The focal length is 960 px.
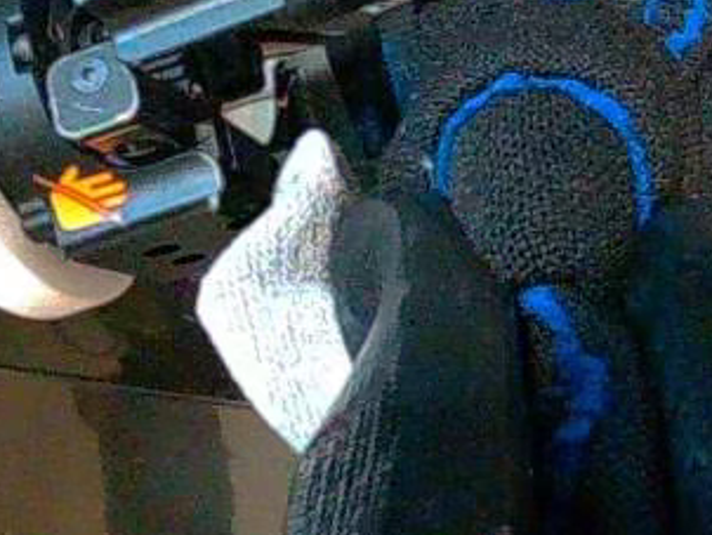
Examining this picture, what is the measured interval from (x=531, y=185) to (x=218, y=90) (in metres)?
0.063

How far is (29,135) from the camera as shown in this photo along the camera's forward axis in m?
0.137

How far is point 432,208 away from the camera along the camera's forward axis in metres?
0.087

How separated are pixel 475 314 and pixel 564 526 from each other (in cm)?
1.6

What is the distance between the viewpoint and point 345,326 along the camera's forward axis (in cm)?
10.1

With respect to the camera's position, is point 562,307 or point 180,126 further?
point 180,126

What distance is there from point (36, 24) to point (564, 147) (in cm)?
8.1

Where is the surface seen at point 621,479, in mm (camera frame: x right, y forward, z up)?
(18, 66, -15)

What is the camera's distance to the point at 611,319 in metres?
0.076

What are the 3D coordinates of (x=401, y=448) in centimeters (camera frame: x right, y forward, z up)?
(0.3, 6.1, -1.1)

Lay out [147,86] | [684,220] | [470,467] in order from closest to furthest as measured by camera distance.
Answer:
[470,467] < [684,220] < [147,86]

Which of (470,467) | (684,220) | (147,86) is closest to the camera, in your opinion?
(470,467)

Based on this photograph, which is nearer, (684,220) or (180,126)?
(684,220)

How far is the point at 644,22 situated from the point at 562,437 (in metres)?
0.051

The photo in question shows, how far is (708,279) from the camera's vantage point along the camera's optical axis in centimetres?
7.5

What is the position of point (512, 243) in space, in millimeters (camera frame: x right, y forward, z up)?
(13, 82, 2)

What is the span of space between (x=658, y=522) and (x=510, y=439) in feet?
0.039

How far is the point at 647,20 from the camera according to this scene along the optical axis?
0.106 m

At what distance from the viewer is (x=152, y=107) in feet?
0.408

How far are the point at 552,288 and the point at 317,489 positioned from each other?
2.7 centimetres

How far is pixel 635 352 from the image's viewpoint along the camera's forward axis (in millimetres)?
73

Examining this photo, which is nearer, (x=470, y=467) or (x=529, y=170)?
(x=470, y=467)

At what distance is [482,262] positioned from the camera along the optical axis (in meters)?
0.081
